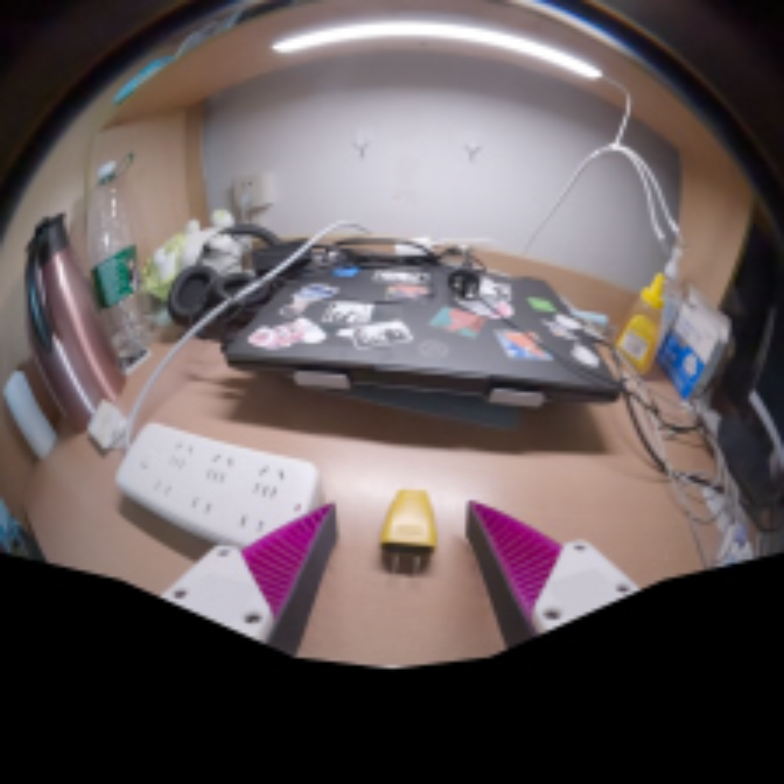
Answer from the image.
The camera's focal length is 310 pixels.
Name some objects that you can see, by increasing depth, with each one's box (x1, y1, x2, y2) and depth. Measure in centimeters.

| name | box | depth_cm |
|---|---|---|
| yellow plug adapter | [382, 490, 438, 570] | 17.0 |
| white power strip | [116, 424, 322, 546] | 17.1 |
| black laptop with stickers | [224, 266, 620, 406] | 26.1 |
| yellow glue bottle | [616, 273, 665, 374] | 30.7 |
| black headphones | [168, 224, 284, 340] | 36.6 |
| white plush toy | [144, 210, 248, 301] | 37.4 |

